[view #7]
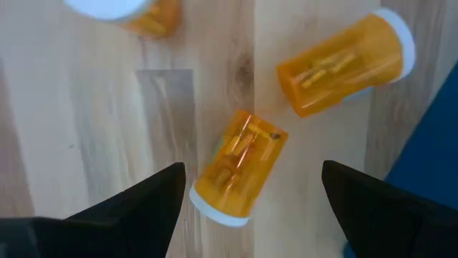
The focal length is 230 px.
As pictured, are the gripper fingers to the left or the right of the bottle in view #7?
Left
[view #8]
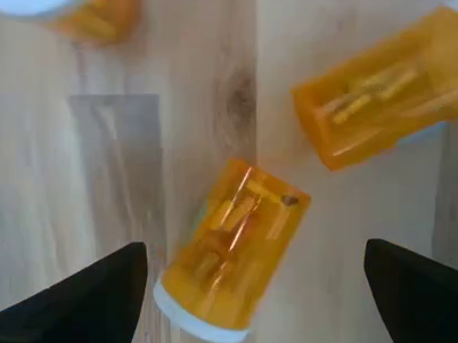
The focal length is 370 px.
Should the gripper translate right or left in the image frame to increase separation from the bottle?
Left
